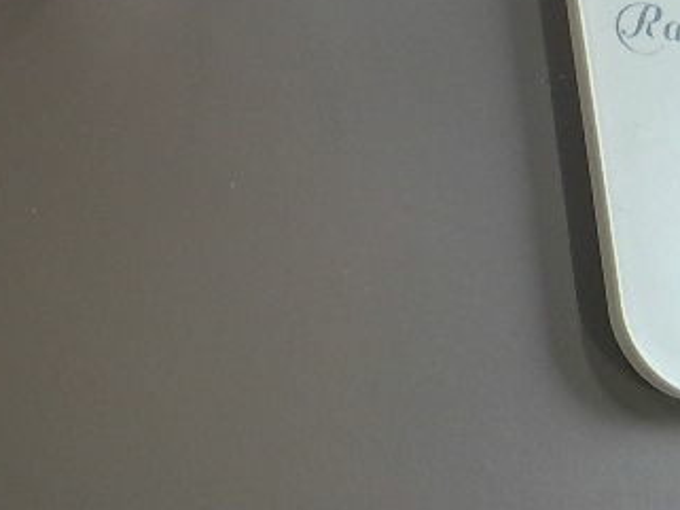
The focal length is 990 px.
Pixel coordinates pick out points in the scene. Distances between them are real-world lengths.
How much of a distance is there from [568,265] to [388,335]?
0.088 m

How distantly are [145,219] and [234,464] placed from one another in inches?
3.60

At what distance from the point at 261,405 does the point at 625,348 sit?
0.150 meters

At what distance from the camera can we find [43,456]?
1.001 feet

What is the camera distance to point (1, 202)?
1.070 feet

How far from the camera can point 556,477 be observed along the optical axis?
0.376 m

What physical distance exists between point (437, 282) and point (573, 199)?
3.02 inches

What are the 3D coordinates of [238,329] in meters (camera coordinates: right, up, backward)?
(-0.036, -0.026, -0.345)

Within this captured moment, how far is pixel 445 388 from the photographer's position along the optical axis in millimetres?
369

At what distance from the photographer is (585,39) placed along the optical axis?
439 millimetres

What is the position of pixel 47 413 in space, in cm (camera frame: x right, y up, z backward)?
(-9.4, -5.2, -31.0)

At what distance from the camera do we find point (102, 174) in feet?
1.128

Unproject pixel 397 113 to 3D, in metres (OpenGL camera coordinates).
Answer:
(0.022, 0.057, -0.401)

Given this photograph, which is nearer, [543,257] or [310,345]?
[310,345]

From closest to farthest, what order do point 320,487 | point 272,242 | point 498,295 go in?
point 320,487, point 272,242, point 498,295

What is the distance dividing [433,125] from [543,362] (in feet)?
0.338

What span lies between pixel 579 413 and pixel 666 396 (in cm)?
4.2

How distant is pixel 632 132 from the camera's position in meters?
0.444

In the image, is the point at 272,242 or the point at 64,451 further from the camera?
the point at 272,242

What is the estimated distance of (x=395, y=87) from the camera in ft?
1.328

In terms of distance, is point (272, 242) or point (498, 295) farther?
point (498, 295)

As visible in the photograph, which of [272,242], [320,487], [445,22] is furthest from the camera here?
[445,22]

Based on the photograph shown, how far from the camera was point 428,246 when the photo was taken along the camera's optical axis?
38.7cm
